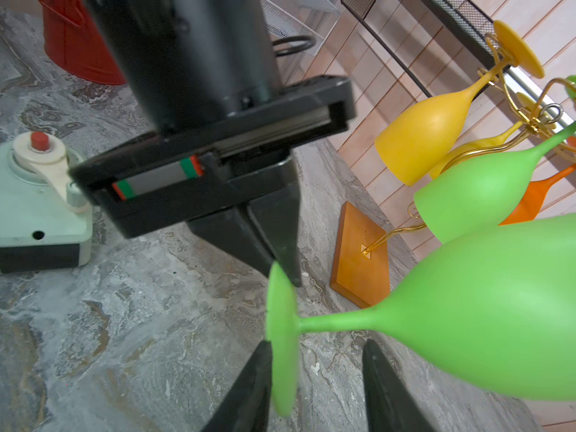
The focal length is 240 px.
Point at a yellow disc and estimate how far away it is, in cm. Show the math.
Pixel: (509, 38)
Edges: (494, 22), (542, 77)
Size in pixels = sqrt((542 - 494)**2 + (77 - 22)**2) = 73 px
Actual size ~ 7.1 cm
Depth = focal length * actual size / size in pixels = 240 * 7.1 / 73 = 23.3 cm
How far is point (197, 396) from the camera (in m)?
0.219
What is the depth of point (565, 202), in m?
0.499
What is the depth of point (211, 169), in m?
0.089
